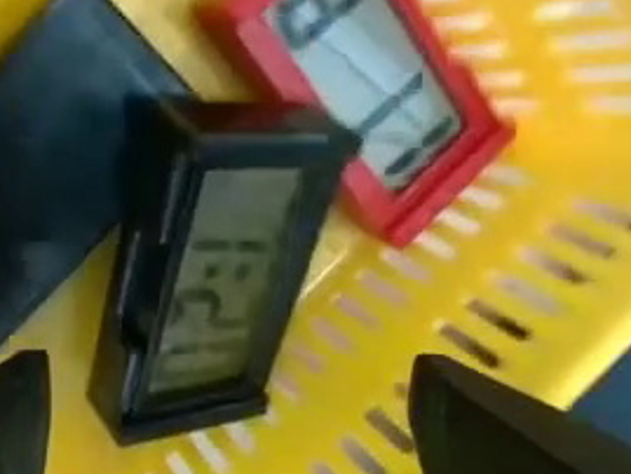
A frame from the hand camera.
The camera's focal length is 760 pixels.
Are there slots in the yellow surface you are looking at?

Yes, there are many.

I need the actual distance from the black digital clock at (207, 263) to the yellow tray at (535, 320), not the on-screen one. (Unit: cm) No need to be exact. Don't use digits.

six centimetres

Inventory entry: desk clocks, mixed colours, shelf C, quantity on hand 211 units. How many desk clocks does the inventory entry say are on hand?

The entry lists 211 units on hand.

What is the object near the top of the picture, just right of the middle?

It is a small red digital device with an LCD screen, like a clock.

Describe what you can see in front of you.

I see a yellow slotted basket holding a black digital clock and a red device with an LCD screen. A plain dark object sits at the left, and the dark tips of my gripper show at the lower edges. The view is somewhat blurry.

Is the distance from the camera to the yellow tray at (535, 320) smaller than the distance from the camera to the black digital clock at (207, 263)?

no

